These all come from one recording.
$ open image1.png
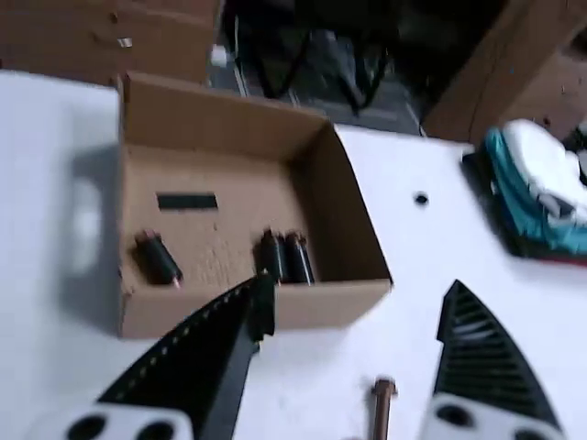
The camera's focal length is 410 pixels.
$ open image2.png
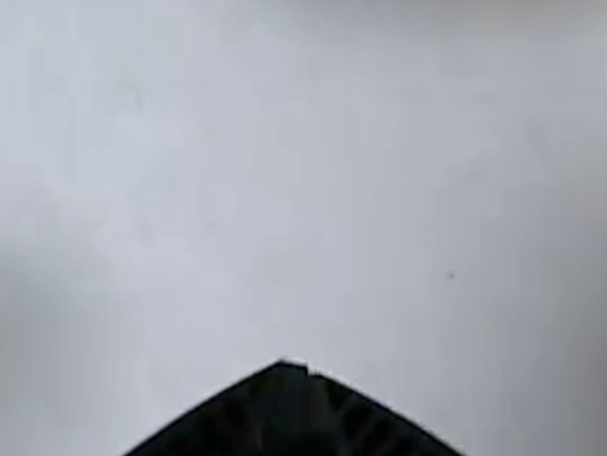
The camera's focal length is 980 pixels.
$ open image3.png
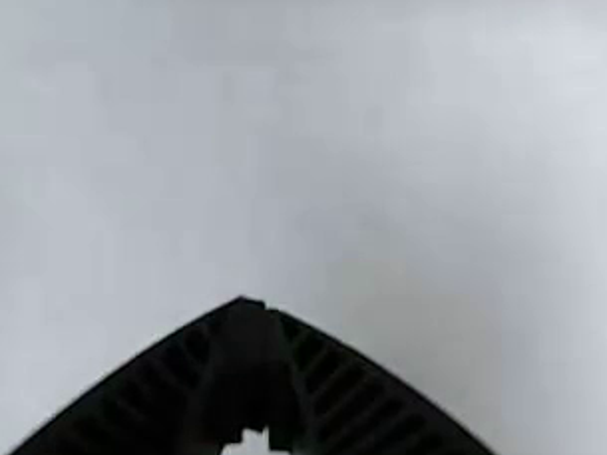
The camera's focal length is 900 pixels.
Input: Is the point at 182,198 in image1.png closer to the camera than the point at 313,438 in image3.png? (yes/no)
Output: no
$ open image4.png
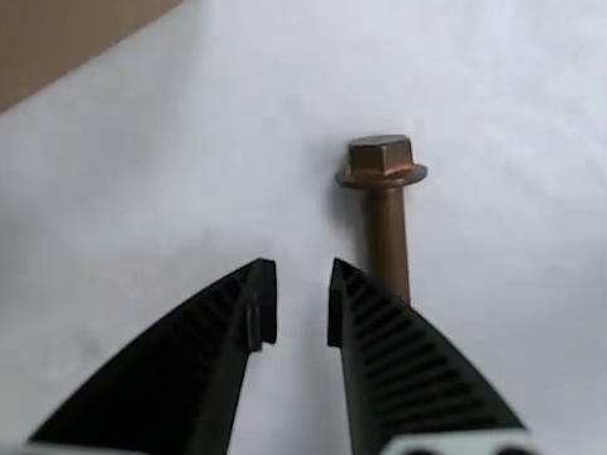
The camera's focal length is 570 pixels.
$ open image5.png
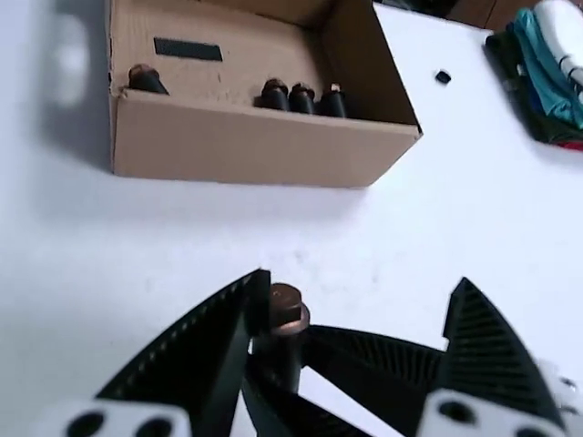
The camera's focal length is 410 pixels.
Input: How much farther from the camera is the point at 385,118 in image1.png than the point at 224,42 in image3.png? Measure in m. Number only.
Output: 1.698
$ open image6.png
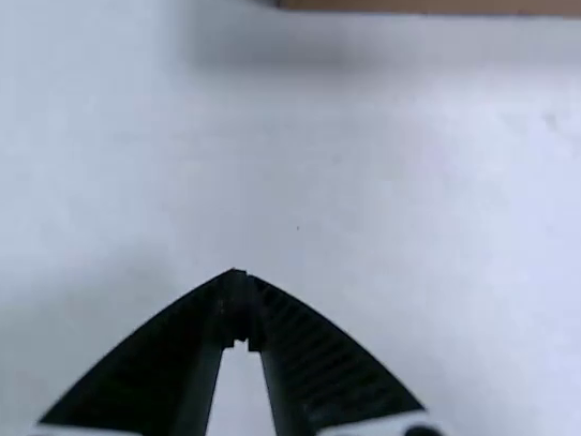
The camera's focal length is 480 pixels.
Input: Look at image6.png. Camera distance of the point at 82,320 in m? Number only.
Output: 0.152
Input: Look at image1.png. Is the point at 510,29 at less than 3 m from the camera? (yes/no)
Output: yes
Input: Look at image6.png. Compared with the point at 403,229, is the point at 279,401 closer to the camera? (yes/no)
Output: yes
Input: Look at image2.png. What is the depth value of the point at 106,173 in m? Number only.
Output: 0.191
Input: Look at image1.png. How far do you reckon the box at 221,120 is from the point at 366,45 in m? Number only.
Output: 1.968
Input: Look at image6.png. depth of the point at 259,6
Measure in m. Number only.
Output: 0.206
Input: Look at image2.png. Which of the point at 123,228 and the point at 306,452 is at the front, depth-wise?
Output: point at 306,452
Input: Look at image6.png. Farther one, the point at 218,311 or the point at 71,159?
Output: point at 71,159
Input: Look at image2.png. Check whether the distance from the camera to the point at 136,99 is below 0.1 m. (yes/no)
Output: no
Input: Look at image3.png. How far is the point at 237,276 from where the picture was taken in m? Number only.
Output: 0.207
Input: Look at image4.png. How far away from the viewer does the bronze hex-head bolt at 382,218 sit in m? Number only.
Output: 0.135
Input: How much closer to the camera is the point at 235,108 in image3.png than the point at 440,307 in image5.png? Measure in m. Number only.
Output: 0.075
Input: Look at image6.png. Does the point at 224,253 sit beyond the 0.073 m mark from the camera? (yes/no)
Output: yes
